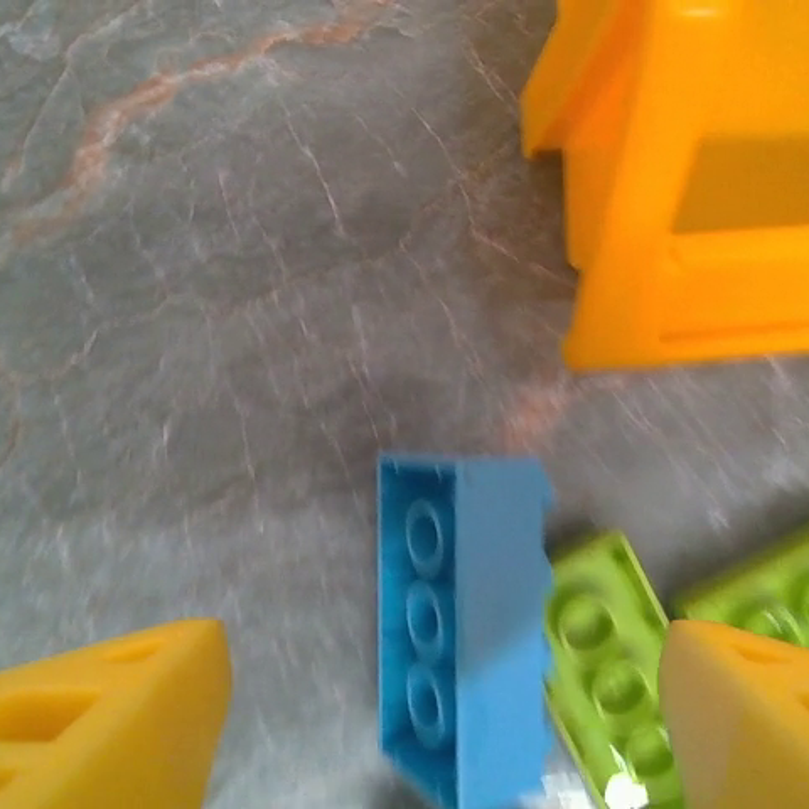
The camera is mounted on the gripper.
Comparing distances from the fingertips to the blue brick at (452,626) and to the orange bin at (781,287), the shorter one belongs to the blue brick.
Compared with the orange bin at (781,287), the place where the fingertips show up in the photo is lower.
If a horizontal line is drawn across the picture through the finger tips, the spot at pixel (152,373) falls above it.
